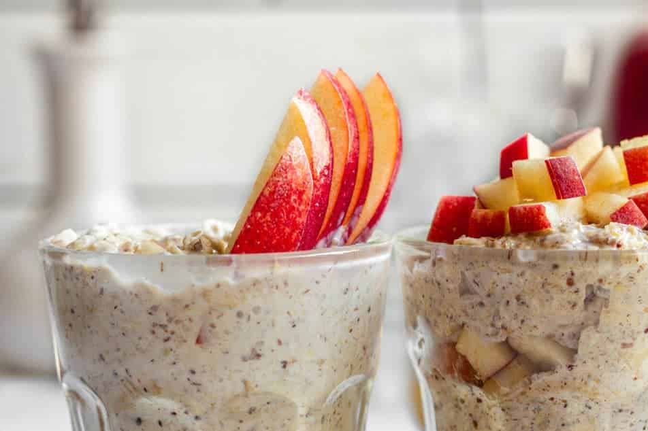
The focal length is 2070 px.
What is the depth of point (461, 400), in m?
0.505
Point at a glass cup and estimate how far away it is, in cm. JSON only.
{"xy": [562, 410], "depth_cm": 49.0}
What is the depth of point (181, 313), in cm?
47.8
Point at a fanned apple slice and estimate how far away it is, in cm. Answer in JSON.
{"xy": [339, 147], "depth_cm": 49.9}
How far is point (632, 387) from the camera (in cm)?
49.1
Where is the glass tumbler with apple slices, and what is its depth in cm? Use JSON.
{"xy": [231, 359], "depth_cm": 48.3}
